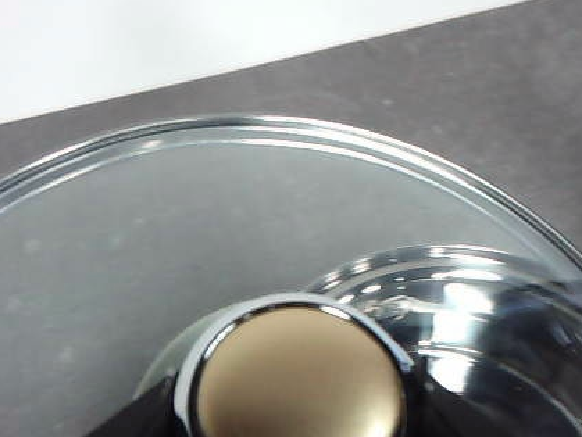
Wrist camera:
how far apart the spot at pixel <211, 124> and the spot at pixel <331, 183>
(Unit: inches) 1.7 in
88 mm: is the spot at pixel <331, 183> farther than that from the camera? yes
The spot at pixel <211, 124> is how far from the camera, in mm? 205 mm
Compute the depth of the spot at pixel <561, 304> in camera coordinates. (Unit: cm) 17.4 cm
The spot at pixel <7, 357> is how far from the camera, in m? 0.166 m
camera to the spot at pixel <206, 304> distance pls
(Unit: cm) 17.5 cm
